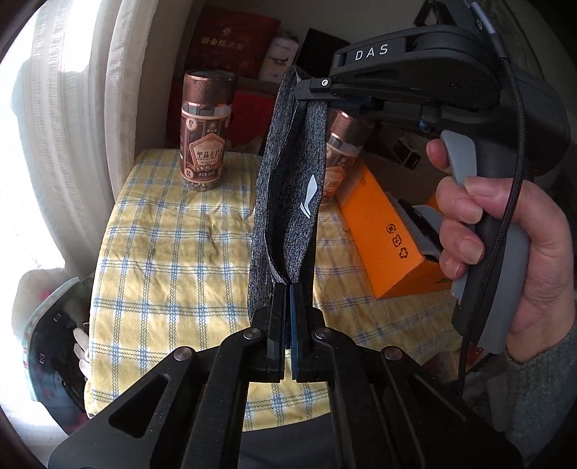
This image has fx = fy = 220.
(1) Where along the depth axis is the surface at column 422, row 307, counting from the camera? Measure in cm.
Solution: 28.9cm
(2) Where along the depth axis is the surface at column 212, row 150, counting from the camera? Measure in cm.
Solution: 25.4cm
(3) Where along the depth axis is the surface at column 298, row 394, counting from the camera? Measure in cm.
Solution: 16.3cm
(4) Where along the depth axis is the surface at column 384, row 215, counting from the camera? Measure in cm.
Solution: 27.2cm
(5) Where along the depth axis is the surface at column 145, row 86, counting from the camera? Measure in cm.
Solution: 23.7cm
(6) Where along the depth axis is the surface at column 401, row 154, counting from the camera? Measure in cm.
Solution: 79.0cm
